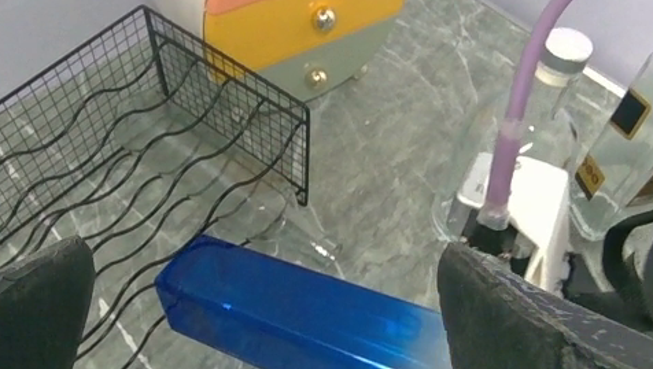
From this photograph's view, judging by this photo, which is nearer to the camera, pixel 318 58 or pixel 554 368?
pixel 554 368

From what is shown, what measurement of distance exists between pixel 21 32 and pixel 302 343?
45.8cm

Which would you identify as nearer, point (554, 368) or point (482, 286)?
point (554, 368)

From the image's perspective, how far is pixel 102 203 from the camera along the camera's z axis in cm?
57.8

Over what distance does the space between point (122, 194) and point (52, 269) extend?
492 mm

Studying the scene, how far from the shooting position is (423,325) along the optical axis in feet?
1.261

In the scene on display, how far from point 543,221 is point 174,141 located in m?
0.451

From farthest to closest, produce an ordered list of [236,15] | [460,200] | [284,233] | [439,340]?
[284,233], [236,15], [439,340], [460,200]

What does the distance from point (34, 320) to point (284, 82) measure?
0.508 meters

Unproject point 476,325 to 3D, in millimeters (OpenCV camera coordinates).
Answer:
(30, 29, 123)

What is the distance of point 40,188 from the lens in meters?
0.582

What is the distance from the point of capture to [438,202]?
608 mm

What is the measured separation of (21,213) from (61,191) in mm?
43

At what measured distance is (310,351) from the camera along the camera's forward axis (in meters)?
0.387

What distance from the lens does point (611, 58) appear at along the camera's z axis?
767 mm

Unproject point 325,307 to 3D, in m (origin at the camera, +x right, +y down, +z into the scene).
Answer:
(-0.001, 0.083, 0.399)

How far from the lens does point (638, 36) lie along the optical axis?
0.724 m

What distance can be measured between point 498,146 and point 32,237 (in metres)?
0.472

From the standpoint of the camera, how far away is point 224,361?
0.498m

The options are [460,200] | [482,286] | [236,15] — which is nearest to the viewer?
[482,286]

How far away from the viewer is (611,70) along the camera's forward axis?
774 millimetres

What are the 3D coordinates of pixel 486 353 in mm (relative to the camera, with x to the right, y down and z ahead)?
(31, 33, 117)

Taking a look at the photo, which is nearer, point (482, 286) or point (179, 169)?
point (482, 286)
